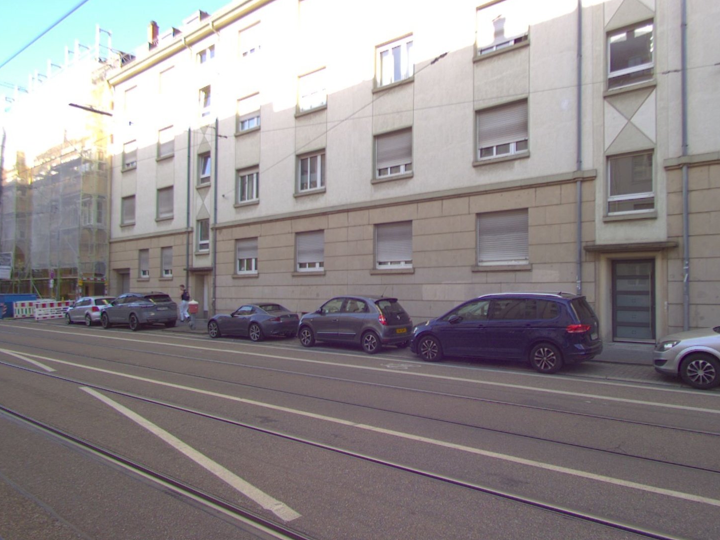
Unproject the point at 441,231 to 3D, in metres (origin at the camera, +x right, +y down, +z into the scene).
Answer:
(2.71, -1.23, 16.39)

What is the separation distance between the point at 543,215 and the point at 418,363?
5.98m

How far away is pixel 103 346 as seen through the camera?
48.8 ft

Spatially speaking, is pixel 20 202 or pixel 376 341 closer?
pixel 376 341

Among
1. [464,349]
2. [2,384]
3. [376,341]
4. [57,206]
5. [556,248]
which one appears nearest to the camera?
[2,384]

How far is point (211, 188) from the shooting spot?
24.9m

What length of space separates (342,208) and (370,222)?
4.99ft

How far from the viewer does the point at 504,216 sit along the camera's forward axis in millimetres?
15246

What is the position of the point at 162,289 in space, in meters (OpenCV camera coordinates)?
(-10.74, 1.04, 27.42)

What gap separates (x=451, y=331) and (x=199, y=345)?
823 centimetres

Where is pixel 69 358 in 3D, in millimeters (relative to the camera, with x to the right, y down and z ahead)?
(-6853, 2030, 11876)

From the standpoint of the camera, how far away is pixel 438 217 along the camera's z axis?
16.5 metres

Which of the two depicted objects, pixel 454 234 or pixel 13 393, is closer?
pixel 13 393

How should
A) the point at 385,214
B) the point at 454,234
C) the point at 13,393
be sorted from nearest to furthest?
the point at 13,393, the point at 454,234, the point at 385,214

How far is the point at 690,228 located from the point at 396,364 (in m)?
7.82

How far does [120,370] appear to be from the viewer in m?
9.72

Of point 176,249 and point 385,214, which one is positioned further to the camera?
point 176,249

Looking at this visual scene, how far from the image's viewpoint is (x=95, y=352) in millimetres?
13032

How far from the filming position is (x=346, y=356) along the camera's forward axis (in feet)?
42.4

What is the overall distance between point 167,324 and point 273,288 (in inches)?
201

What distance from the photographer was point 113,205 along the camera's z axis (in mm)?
31625

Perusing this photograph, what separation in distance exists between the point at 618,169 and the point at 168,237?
21.9 meters

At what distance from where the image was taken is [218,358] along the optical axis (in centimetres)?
1168
